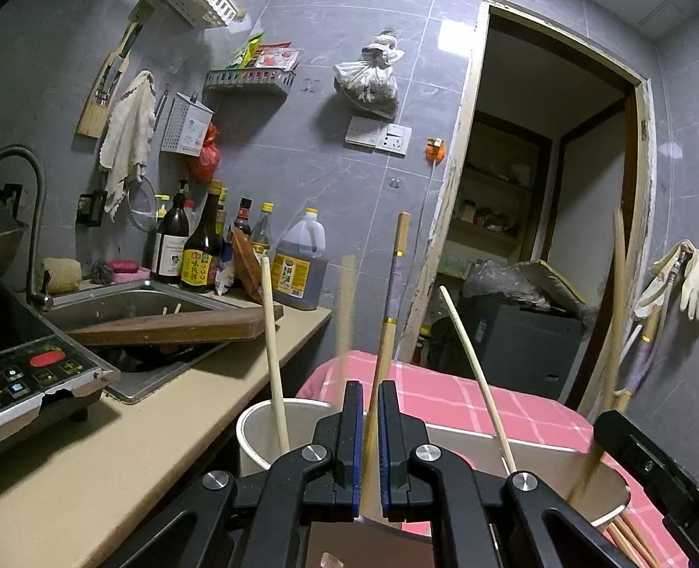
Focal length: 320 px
Q1. The wooden board near (173, 325) — depth?
(A) 0.348 m
(B) 0.098 m
(C) 0.185 m
A1. A

Q2. i need the depth for the spot at pixel (529, 126)
(A) 3.028 m
(B) 1.810 m
A2. B

Q3. Need to know the nearer one: the spot at pixel (602, 364) or the purple-banded chopstick near (393, 302).
(A) the spot at pixel (602, 364)
(B) the purple-banded chopstick near (393, 302)
A3. B

